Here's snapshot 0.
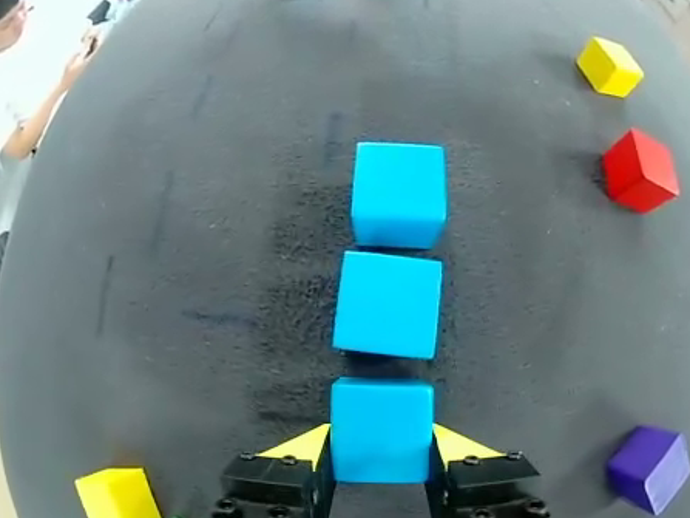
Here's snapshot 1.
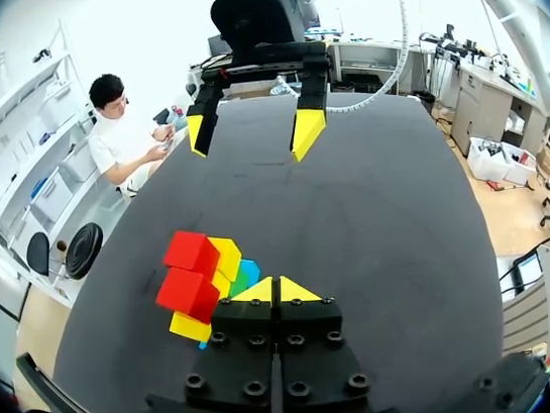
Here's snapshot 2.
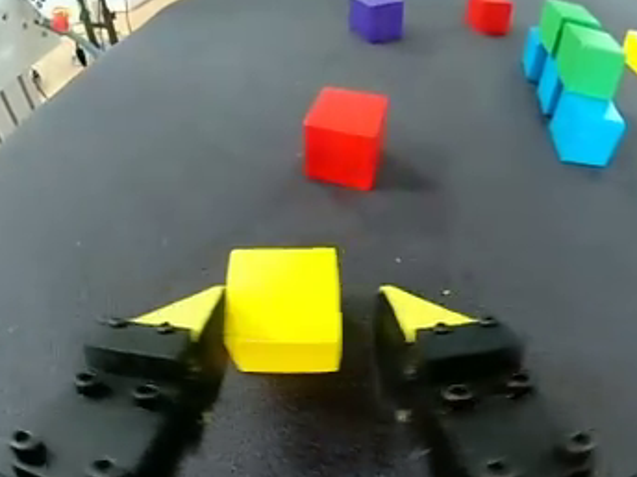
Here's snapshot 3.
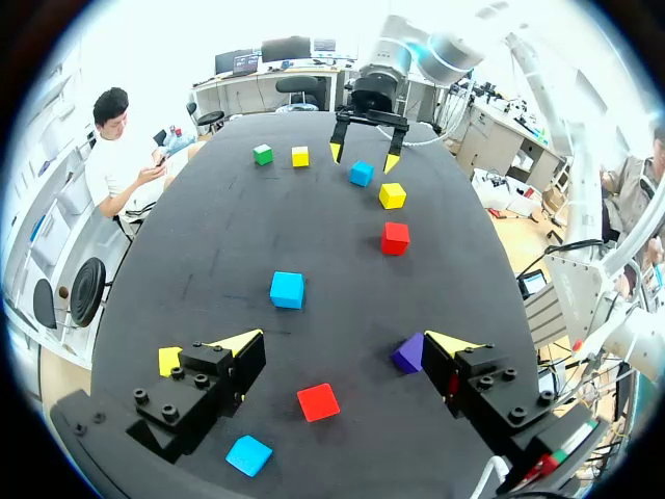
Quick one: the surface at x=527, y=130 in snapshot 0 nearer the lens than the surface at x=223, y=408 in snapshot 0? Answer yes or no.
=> no
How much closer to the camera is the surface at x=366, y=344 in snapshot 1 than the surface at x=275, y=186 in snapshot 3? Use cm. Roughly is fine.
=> 19
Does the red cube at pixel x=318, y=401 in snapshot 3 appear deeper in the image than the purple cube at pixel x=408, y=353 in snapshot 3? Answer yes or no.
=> no
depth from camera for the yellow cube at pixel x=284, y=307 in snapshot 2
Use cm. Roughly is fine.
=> 10
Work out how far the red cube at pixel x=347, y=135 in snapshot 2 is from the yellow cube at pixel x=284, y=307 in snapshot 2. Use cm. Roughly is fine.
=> 8
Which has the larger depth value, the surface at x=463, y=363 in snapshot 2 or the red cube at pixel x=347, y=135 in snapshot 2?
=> red cube at pixel x=347, y=135 in snapshot 2
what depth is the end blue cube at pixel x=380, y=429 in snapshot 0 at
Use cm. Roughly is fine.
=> 8
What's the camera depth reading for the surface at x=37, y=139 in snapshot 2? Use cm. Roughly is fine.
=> 20
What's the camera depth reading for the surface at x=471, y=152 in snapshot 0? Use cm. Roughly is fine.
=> 14
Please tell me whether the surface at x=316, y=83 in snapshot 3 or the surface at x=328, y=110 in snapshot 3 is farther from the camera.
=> surface at x=328, y=110 in snapshot 3
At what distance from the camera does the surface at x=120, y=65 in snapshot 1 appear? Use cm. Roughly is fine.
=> 131
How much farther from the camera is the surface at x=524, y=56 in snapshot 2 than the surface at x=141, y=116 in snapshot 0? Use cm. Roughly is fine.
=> 6
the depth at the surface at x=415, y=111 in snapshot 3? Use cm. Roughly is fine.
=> 234
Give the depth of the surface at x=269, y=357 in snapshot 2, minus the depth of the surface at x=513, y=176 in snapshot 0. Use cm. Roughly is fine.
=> -4
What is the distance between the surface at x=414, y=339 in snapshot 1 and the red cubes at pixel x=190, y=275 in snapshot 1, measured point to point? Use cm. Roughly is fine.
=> 23
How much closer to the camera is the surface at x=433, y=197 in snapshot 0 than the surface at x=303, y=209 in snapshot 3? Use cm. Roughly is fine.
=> 23
